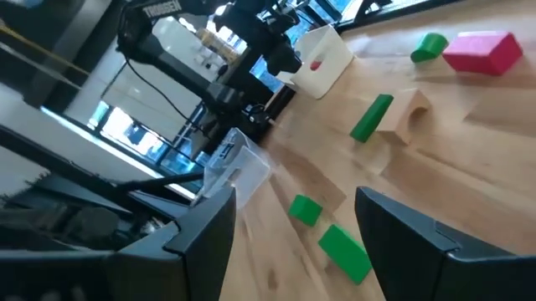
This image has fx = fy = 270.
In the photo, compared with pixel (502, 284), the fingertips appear higher.
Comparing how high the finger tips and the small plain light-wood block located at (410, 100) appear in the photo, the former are lower.
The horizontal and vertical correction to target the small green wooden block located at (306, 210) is 3.2 centimeters to the right and 14.5 centimeters down.
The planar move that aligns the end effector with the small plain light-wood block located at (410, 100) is 14.6 centimeters to the right and 0.1 centimeters up.
